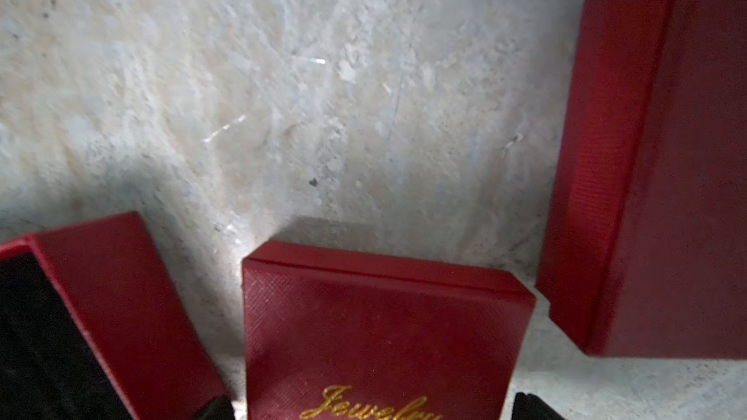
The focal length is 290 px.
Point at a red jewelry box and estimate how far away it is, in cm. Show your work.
Location: (381, 342)
Edge pixels: (247, 366), (504, 400)
Apparent size = √((504 - 247)² + (400 - 366)²) = 259 px
Physical size ≈ 7.9 cm
Distance = focal length × physical size / apparent size = 290 × 7.9 / 259 = 8.8 cm
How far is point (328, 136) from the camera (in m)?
0.090
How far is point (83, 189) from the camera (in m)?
0.096
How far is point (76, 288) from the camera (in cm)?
7.3
